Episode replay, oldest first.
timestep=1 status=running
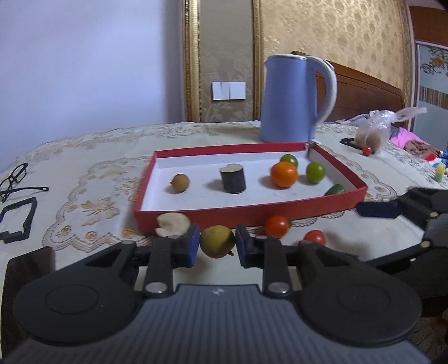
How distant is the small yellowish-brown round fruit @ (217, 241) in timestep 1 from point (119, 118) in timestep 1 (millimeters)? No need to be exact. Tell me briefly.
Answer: Around 948 millimeters.
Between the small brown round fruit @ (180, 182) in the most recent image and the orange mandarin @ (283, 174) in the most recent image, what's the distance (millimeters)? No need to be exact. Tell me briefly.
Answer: Just about 151 millimeters.
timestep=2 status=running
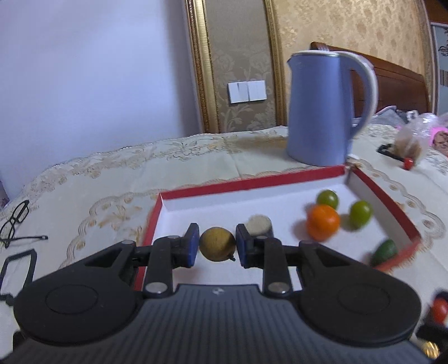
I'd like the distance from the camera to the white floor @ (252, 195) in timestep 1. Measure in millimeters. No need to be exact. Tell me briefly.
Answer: About 292 millimeters.
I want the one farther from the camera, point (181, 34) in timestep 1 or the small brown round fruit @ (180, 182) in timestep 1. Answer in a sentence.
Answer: Point (181, 34) in timestep 1 is more distant.
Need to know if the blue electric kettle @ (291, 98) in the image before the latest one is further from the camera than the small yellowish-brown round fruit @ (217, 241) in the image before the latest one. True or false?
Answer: True
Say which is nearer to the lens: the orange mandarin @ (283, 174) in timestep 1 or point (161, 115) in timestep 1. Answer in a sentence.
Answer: The orange mandarin @ (283, 174) in timestep 1 is the nearer one.
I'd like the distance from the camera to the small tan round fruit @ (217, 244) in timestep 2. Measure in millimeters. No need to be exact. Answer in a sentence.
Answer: That's 132 millimeters.
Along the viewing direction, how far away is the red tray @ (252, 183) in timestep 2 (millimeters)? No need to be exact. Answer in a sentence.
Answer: That's 303 millimeters.
